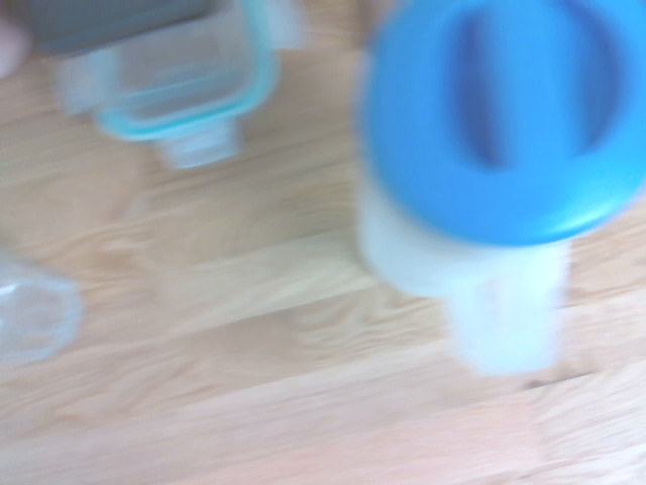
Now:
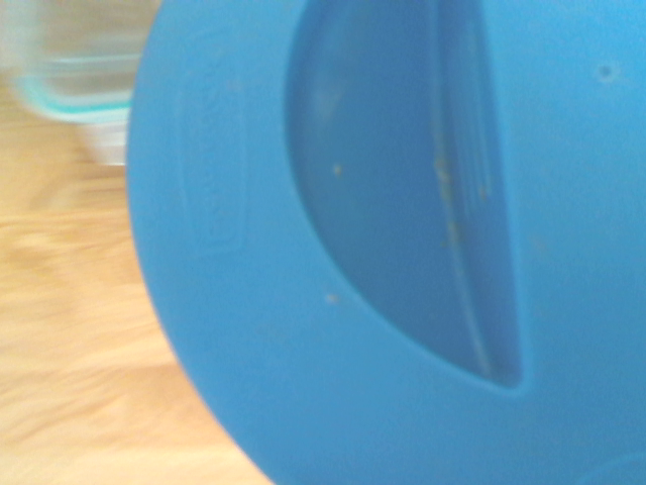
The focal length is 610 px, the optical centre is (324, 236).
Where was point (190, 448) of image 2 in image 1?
[298, 368]
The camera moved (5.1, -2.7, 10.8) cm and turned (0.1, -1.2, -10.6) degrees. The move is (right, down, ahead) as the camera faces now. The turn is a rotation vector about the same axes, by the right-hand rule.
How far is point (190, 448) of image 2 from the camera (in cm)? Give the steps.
Match in image 1: (298, 368)
Lens distortion: small
Corrected for the turn = (298, 368) rotated by (-0.1, 1.2, 10.6) degrees = (287, 363)
Shift in x = 287 - 190 = 97 px
Pixels from centre = 287 - 324 = -37 px
Depth = (focal length * move right - pixels from centre * move ahead) / shift = (610 * 5.1 - (-37) * 10.8) / 97 = (3111 - (-399.6)) / 97 = 3510.6 / 97 = 36.2 cm
